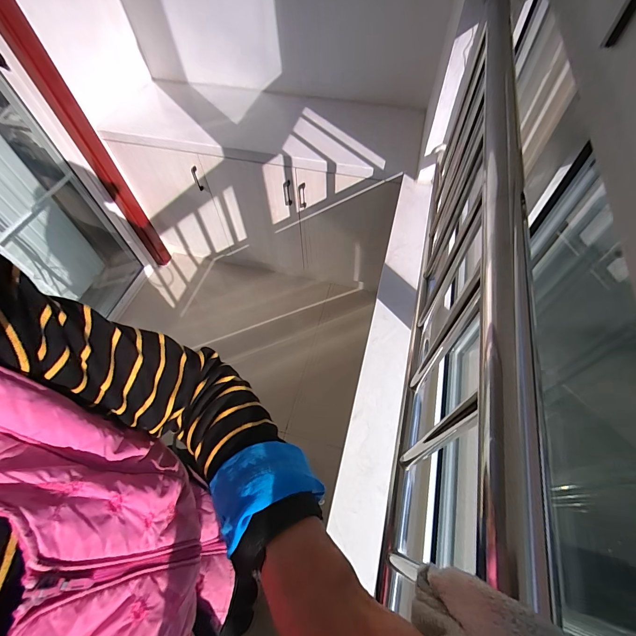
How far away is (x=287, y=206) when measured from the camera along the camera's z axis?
1343 millimetres

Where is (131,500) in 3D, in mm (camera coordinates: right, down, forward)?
(-127, 125, 222)

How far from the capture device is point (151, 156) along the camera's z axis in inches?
51.30

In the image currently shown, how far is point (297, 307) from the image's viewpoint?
1.66 m

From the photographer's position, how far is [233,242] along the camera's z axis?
5.315ft

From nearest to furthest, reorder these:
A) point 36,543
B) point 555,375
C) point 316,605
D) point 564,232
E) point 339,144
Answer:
point 36,543, point 316,605, point 564,232, point 555,375, point 339,144

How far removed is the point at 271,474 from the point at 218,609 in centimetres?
23.8

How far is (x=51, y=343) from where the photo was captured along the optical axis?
214 mm

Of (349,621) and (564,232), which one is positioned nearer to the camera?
(349,621)

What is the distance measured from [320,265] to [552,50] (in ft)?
3.58

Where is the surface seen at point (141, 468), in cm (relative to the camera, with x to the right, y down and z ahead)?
(-14.0, 12.0, 25.9)

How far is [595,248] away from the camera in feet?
1.40

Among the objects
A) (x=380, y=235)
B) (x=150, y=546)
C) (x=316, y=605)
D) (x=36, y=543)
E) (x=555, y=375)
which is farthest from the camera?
(x=380, y=235)

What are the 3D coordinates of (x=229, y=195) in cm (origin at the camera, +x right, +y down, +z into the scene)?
(-37.3, -51.7, 137.2)

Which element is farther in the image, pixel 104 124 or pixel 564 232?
pixel 104 124

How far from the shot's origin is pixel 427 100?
1285 millimetres

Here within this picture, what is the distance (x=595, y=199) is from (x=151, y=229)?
178.6 centimetres

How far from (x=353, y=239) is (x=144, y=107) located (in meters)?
1.00

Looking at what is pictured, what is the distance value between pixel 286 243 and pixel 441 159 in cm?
78.8

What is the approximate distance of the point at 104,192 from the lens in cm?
140.0

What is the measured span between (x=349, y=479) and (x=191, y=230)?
143.9 centimetres

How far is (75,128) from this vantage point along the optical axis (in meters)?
1.23

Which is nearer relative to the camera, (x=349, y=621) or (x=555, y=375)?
(x=349, y=621)
